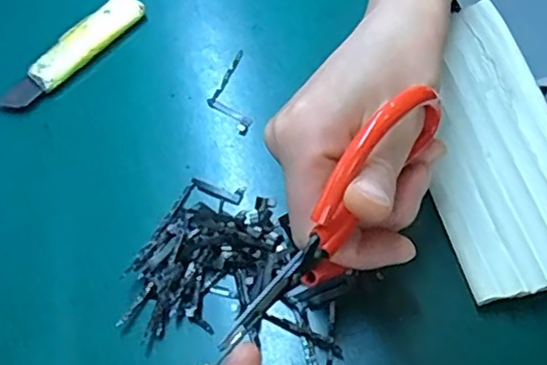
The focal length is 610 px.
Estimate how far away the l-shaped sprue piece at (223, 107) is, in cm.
37.0
